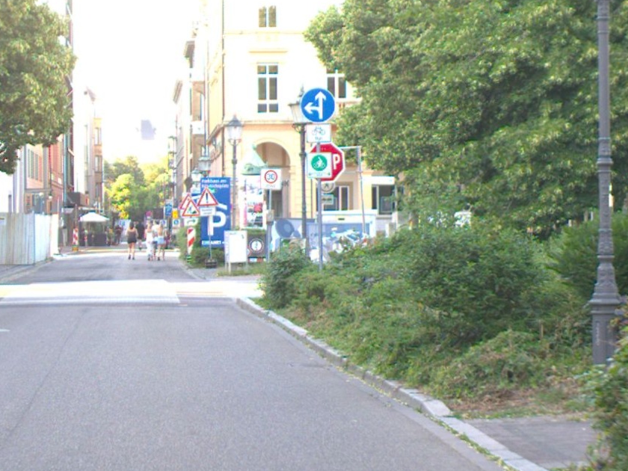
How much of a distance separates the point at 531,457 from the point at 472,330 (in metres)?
5.37

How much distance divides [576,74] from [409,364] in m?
17.7

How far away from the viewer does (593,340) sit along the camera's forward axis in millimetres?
21880

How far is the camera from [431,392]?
2215 cm

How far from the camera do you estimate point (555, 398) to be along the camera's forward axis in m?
20.3

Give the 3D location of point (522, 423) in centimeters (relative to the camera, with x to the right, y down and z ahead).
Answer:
(156, 140, 1932)

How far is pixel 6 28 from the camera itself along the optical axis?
67.9 meters

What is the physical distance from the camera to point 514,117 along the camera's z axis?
45789 mm

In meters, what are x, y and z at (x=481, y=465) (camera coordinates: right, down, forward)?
(1.06, 1.45, 16.36)

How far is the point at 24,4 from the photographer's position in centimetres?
6892

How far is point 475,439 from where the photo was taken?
18.1 meters

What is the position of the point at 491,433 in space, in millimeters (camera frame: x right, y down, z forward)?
(1289, 1426, 18679)

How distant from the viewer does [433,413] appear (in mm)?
20489

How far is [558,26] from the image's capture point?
138ft
